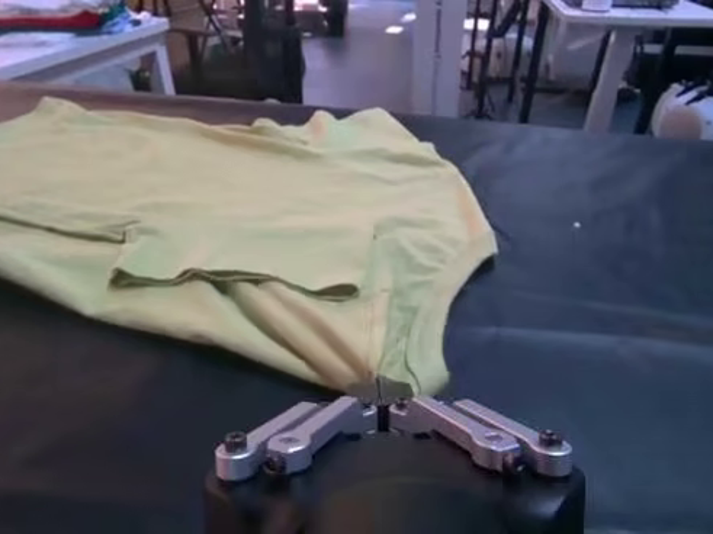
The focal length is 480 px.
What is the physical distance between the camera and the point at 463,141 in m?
0.522

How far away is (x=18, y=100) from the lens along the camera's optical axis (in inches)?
25.57

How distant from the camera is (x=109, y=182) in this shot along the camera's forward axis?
0.452 metres

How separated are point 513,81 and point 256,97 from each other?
76.37 inches

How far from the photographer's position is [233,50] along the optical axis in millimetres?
1955

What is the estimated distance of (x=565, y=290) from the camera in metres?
0.319

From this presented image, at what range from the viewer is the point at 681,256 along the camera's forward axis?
350 millimetres

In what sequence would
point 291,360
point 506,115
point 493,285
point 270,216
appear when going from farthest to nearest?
point 506,115 > point 270,216 > point 493,285 > point 291,360

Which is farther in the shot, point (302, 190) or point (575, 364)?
point (302, 190)

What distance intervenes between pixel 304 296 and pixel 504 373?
12.6 cm

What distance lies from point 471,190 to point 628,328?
0.572 feet

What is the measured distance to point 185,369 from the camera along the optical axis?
0.871 ft

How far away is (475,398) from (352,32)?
17.257 feet

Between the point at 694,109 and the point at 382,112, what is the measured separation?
2368mm

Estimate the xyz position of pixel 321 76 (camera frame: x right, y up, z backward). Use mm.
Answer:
(-267, 1457, -3672)

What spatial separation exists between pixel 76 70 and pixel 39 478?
1000 mm

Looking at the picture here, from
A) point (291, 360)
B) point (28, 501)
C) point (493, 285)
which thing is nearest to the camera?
point (28, 501)

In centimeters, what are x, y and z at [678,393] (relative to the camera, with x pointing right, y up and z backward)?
(16.9, -6.7, -24.9)

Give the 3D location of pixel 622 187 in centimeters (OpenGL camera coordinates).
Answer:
(24.1, 7.2, -43.4)

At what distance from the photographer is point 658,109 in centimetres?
250.3

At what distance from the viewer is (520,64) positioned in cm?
332.7

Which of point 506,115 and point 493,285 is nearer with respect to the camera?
point 493,285

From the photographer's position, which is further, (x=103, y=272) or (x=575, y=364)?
(x=103, y=272)
